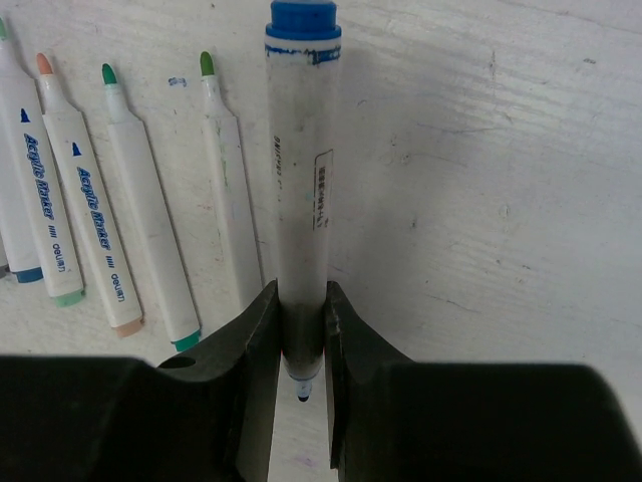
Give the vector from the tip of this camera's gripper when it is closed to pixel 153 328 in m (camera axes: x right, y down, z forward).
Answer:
(-0.069, 0.020, 0.026)

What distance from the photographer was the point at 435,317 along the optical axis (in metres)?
0.147

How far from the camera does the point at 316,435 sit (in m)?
0.178

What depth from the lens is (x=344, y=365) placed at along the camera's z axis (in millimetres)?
76

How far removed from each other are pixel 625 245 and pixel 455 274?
0.053 m

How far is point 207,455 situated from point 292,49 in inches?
2.70

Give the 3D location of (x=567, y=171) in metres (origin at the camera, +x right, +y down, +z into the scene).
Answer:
(0.077, -0.024, 0.122)

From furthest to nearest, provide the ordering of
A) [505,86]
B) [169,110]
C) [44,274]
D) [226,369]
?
[44,274] → [169,110] → [505,86] → [226,369]

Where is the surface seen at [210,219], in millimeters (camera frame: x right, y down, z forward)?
(-43, -11, 152)

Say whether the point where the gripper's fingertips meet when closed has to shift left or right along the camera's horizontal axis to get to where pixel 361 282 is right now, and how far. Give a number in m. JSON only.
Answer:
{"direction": "right", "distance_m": 0.021}

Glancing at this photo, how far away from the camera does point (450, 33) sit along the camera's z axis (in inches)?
4.55

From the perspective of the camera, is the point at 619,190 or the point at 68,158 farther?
the point at 68,158

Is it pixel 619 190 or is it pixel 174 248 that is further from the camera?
pixel 174 248

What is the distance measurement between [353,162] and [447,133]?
3.2cm

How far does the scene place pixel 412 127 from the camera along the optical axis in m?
0.126

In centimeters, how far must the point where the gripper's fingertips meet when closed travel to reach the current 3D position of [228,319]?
3.9

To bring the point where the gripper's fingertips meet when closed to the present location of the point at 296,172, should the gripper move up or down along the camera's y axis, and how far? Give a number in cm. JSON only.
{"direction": "up", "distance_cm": 3.4}

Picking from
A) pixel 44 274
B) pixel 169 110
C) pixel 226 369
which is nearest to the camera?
pixel 226 369

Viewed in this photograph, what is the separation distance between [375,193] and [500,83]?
50 millimetres

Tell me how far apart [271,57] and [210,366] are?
0.060m

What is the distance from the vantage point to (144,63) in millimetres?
136

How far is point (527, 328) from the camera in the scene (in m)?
0.141

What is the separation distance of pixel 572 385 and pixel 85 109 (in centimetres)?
17.0

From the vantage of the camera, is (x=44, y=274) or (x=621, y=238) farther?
(x=44, y=274)

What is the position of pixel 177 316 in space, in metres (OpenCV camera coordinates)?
(-0.059, 0.028, 0.159)

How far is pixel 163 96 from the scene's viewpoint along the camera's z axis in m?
0.139

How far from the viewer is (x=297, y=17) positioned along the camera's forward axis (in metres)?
0.071
